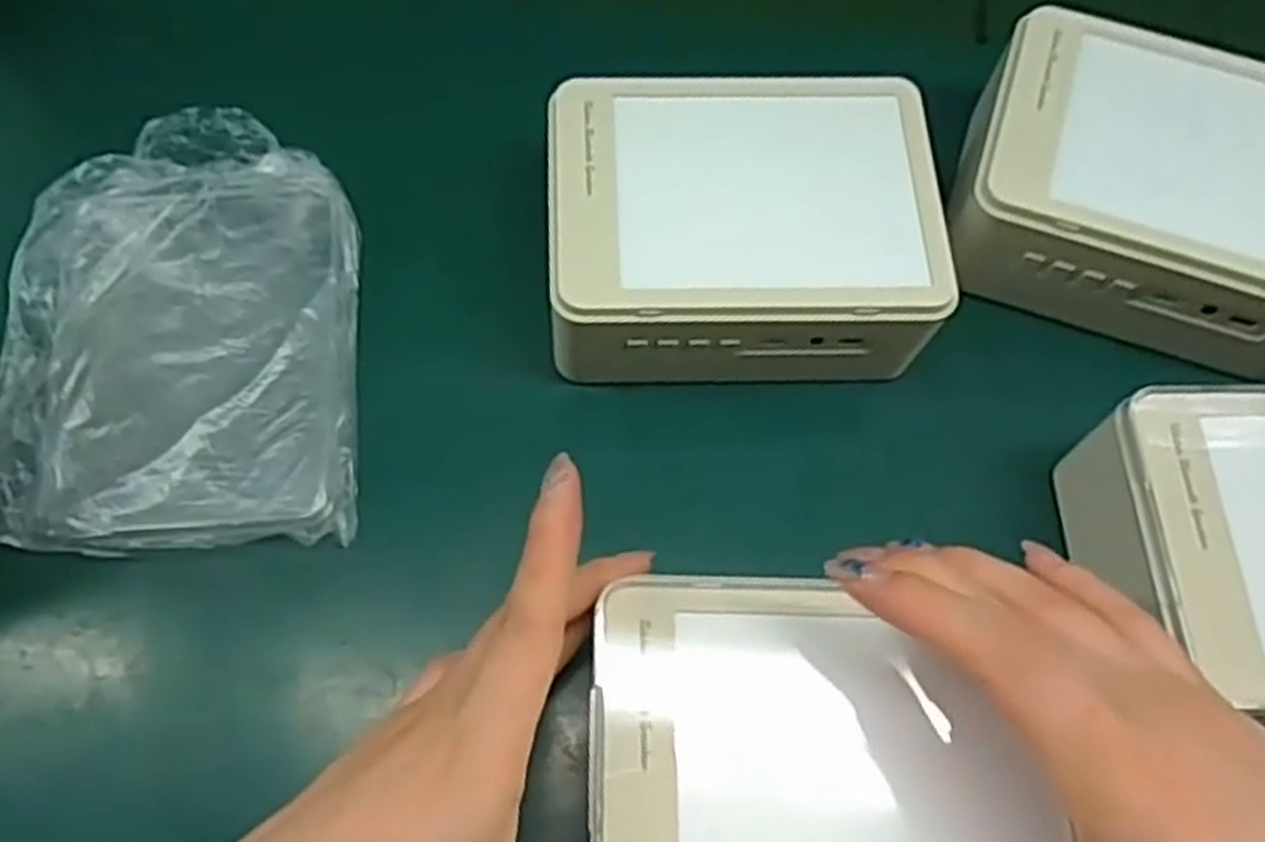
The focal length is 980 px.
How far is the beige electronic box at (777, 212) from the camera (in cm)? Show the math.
Endpoints: (547, 232), (949, 232)
True size ≈ 15.3 cm
Apparent size = 949 − 547 = 402 px
Depth = focal length × true size / apparent size = 980 × 15.3 / 402 = 37.3 cm
